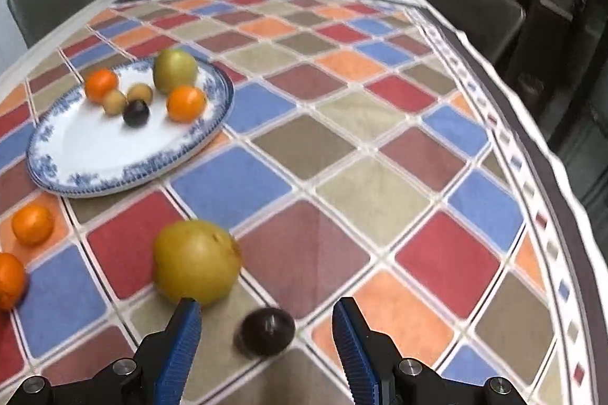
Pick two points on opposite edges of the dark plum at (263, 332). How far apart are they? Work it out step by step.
Physical size ≈ 2.6 cm
Endpoints: (248, 313), (280, 353)
Size in pixels = sqrt((280 - 248)^2 + (353 - 313)^2) = 51 px
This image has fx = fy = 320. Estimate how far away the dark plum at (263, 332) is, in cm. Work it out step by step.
Distance = focal length * physical size / size in pixels = 320 * 2.6 / 51 = 16.3 cm
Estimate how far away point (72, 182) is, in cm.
22.9
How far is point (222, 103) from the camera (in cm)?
27.8
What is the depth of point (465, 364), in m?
0.16
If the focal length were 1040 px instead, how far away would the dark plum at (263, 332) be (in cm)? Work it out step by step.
Distance = focal length * physical size / size in pixels = 1040 * 2.6 / 51 = 53.0 cm
